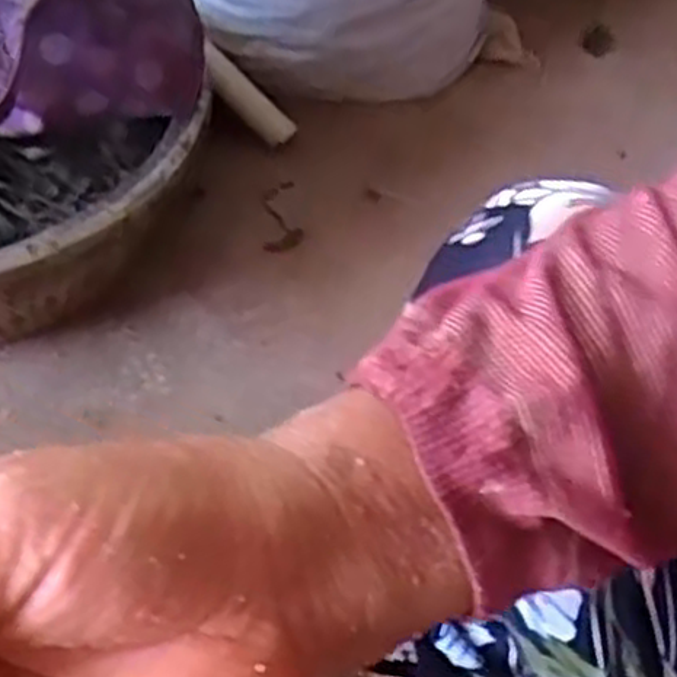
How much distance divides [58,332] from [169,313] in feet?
0.301

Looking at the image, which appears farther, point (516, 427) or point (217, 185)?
point (217, 185)

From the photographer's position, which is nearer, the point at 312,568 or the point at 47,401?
the point at 312,568

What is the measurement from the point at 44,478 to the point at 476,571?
95 mm

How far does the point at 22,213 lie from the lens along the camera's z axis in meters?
0.828

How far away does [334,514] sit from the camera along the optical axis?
0.730 feet

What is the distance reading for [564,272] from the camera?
0.256 metres

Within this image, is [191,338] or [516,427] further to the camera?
[191,338]

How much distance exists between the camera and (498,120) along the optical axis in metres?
1.141

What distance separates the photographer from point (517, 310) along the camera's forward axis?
24.7 cm

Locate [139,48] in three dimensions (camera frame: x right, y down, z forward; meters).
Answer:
(-0.148, -0.219, 0.799)

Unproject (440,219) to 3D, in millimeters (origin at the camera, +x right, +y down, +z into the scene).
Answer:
(102, -118, 1015)

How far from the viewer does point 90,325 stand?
0.907 metres

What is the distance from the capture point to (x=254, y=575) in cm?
21.1

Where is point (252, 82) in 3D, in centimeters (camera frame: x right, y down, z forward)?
(-8.3, -25.4, 103.7)

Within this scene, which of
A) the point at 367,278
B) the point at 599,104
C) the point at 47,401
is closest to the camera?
the point at 47,401

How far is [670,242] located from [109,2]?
61.3 centimetres

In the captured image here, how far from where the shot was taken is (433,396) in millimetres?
231

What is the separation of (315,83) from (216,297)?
0.271 meters

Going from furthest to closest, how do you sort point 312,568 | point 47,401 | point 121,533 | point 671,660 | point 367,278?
point 367,278, point 47,401, point 671,660, point 312,568, point 121,533

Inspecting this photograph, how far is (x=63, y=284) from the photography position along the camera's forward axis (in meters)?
0.836

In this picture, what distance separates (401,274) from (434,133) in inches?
8.94

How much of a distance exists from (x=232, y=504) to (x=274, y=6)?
0.855m
